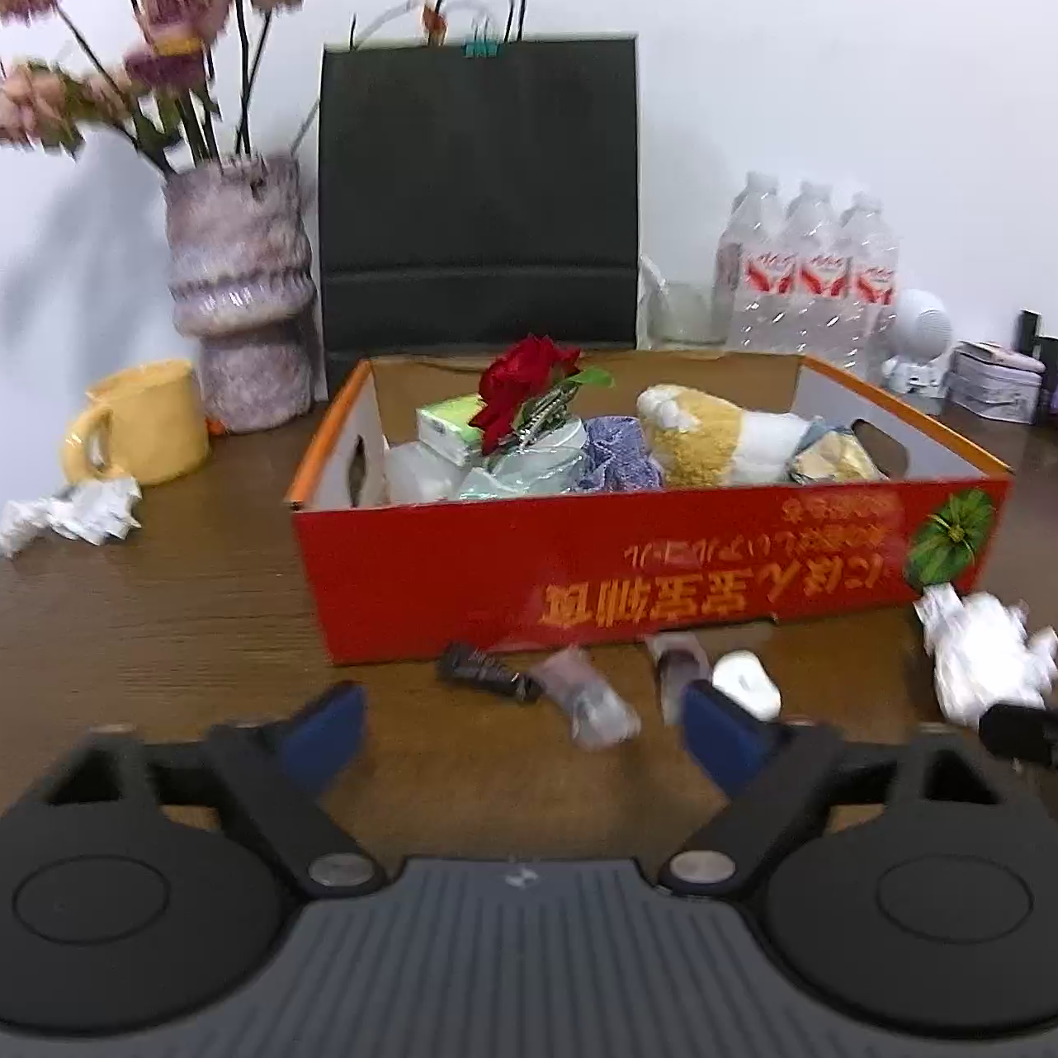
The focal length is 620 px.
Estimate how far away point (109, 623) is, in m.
0.265
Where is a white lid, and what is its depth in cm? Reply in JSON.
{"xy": [740, 676], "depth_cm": 21.4}
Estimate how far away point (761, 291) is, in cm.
52.9
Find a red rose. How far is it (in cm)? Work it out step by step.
Position in the image: (520, 374)
Edges: (472, 426), (555, 346)
Span in the image = sqrt((555 - 472)**2 + (426 - 346)**2) = 115 px
Physical span ~ 5.0 cm
Depth = focal length * physical span / span in the image = 620 * 5.0 / 115 = 27.0 cm
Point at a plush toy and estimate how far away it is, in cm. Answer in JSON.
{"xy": [703, 441], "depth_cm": 33.9}
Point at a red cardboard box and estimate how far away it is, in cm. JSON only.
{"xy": [548, 571], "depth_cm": 22.7}
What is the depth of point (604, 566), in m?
0.229
